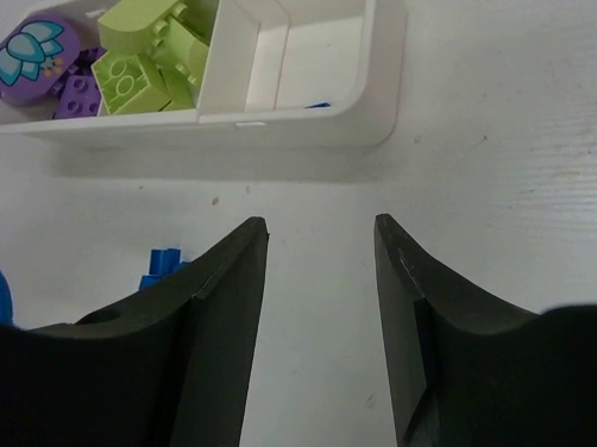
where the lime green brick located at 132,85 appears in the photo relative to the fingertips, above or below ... Above.
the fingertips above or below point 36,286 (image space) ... Above.
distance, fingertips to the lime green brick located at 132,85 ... 0.19 metres.
